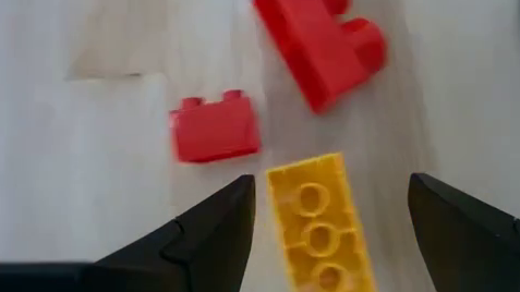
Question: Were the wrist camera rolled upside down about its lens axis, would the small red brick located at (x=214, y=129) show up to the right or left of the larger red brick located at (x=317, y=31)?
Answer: right

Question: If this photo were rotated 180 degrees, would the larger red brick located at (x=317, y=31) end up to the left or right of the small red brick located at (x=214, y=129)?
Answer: left

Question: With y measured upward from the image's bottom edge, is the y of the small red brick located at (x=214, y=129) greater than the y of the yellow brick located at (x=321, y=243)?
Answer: yes

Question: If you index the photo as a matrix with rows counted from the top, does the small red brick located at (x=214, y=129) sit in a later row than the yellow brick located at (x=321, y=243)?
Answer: no

